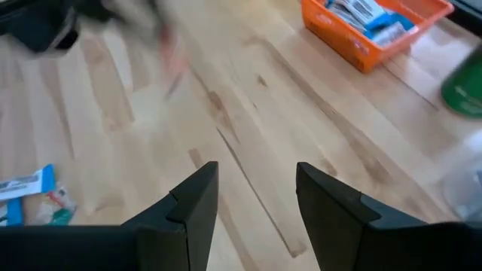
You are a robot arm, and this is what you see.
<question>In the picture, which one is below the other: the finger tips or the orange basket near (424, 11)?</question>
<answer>The finger tips.</answer>
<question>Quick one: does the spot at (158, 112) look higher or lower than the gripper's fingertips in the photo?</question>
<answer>Higher.</answer>
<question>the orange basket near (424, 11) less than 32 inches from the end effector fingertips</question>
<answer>Yes.</answer>
